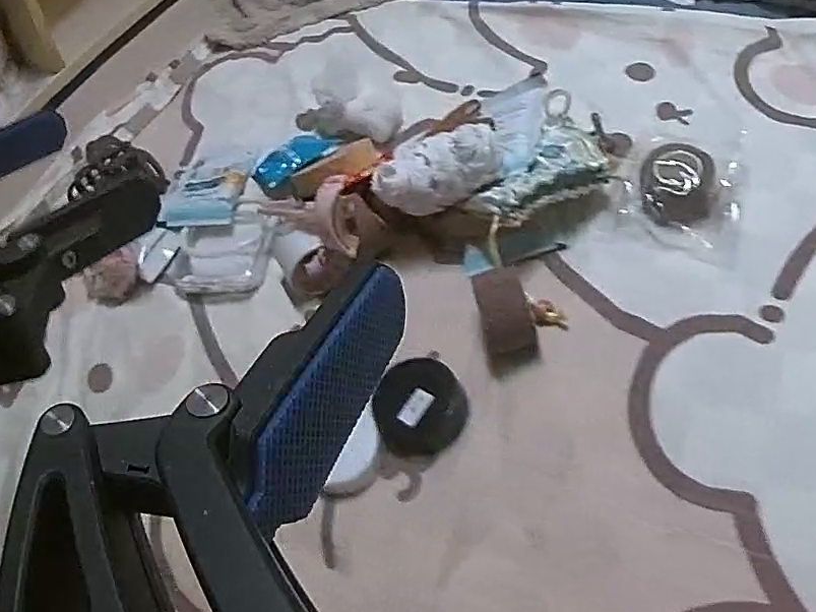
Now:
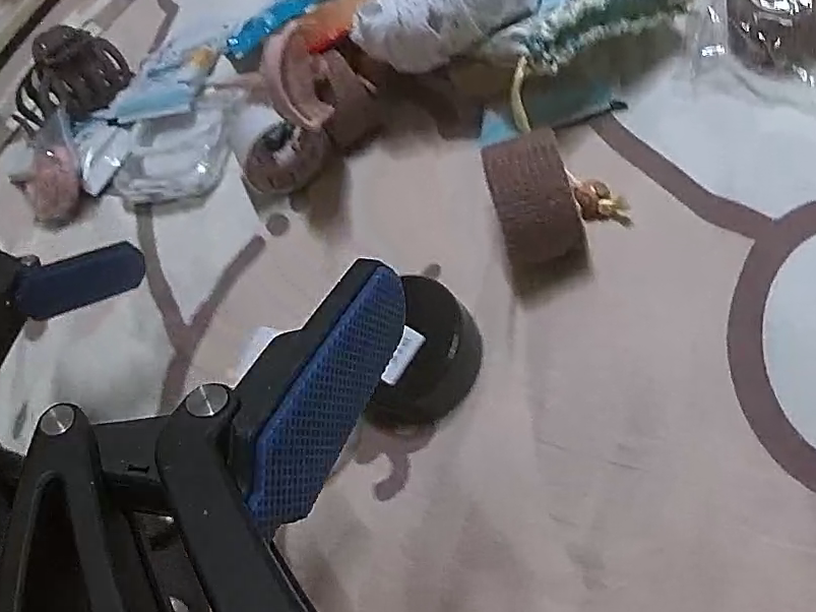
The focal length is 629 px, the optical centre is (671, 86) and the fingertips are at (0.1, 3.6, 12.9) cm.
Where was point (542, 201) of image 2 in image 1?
[510, 314]
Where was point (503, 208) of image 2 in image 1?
[484, 318]
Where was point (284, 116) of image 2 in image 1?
[326, 244]
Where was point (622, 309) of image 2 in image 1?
[561, 383]
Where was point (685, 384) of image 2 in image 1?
[599, 429]
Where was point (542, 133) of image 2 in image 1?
[509, 269]
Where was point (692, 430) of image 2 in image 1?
[603, 457]
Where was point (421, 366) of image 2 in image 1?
[429, 417]
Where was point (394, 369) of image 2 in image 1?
[412, 416]
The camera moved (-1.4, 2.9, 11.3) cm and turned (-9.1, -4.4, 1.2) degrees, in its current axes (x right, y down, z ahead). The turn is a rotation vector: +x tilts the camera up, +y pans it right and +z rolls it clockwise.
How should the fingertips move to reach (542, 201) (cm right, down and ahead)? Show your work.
In image 1: (510, 314)
Lens distortion: too large to triangulate
Depth by eye ≈ 18.6 cm
Right of the camera = (x - centre x) · depth / focal length = (542 - 671) · 18.6 / 629 = -3.8 cm
Down from the camera = (y - centre y) · depth / focal length = (201 - 86) · 18.6 / 629 = 3.4 cm
From the fingertips = (right, down, depth) - fingertips = (-3.8, 3.4, 18.6) - (0.1, 3.6, 12.9) = (-3.9, -0.2, 5.7) cm
If I closed now, would that point be between the fingertips? no
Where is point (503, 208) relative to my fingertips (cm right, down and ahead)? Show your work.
In image 1: (484, 318)
Lens distortion: too large to triangulate
Depth by eye ≈ 18.5 cm
Right of the camera ≈ -5.1 cm
Down from the camera ≈ 3.8 cm
From the fingertips = (right, down, depth) - fingertips = (-5.1, 3.8, 18.5) - (0.1, 3.6, 12.9) = (-5.2, 0.2, 5.6) cm
If I closed now, would that point be between the fingertips? no
